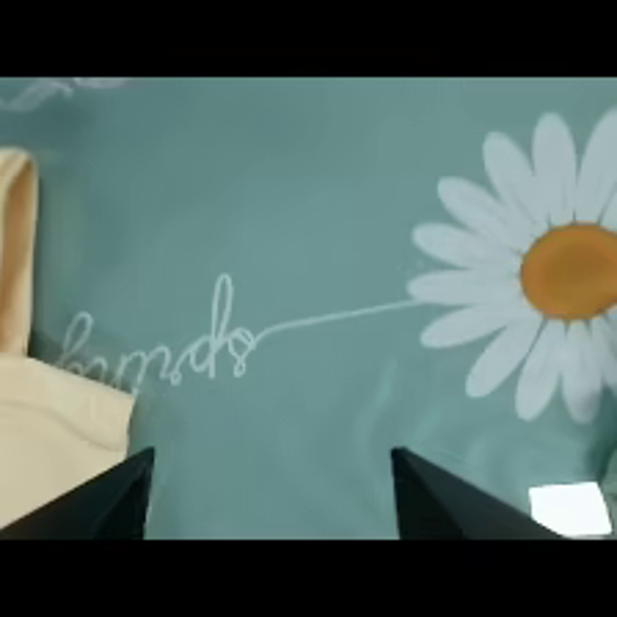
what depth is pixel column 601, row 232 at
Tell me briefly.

Roughly 24.1 centimeters from the viewpoint.

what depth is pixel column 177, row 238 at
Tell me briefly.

Roughly 27.1 centimeters from the viewpoint.

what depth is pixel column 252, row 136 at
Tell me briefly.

Roughly 25.8 centimeters from the viewpoint.

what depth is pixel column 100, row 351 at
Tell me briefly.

Roughly 28.9 centimeters from the viewpoint.

